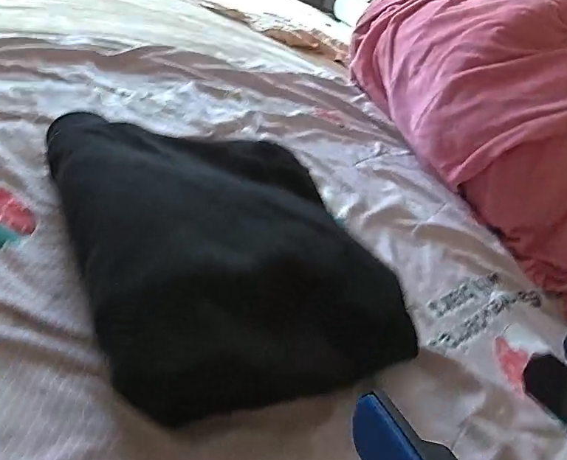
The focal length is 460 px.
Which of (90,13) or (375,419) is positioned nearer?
(375,419)

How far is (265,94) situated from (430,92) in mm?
247

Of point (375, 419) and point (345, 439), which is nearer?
point (375, 419)

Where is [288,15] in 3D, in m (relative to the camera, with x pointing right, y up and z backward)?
(0.049, 0.685, -1.351)

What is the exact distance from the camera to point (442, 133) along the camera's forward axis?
613 mm

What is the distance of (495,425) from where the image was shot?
28.1 centimetres

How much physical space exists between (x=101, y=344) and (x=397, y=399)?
192 mm

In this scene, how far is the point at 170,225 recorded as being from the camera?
0.785 feet

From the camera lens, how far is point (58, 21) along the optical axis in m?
0.659

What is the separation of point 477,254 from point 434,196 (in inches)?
4.24

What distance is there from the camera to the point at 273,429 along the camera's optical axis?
0.228 metres

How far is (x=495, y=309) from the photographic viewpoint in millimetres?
443

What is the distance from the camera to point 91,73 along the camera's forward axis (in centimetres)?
50.8

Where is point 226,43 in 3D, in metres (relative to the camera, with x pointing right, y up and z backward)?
(-0.094, 0.361, -0.824)

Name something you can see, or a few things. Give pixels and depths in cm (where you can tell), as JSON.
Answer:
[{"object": "black garment", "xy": [212, 261], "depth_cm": 22.8}, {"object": "bunched pink duvet", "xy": [559, 150]}]

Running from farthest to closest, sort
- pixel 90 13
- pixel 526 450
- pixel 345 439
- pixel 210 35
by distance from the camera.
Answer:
pixel 210 35 > pixel 90 13 > pixel 526 450 > pixel 345 439

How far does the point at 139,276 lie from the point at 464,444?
0.782 feet

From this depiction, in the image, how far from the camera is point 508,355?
0.389 meters
